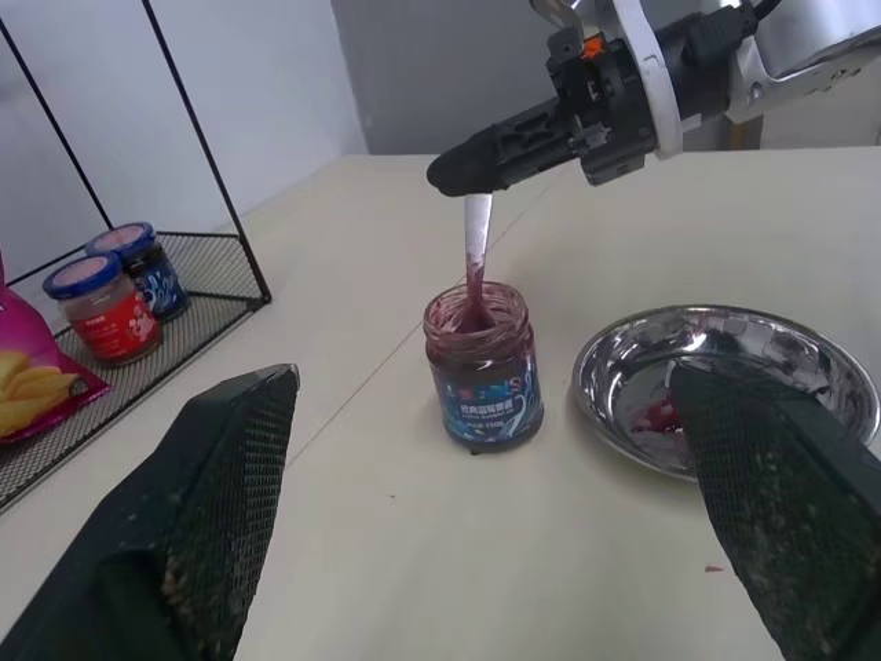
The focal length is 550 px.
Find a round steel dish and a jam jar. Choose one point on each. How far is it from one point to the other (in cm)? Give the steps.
Round steel dish: at (620, 375), depth: about 30.6 cm
Jam jar: at (485, 371), depth: about 26.6 cm
Offset across the image: about 7.9 cm
Depth offset = 30.6 - 26.6 = 4.0 cm
Total distance = sqrt(offset across the image^2 + depth offset^2) = sqrt(7.9^2 + 4.0^2) = 8.9 cm
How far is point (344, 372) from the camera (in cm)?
38.1
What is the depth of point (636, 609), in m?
0.209
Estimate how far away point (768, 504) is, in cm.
7.3
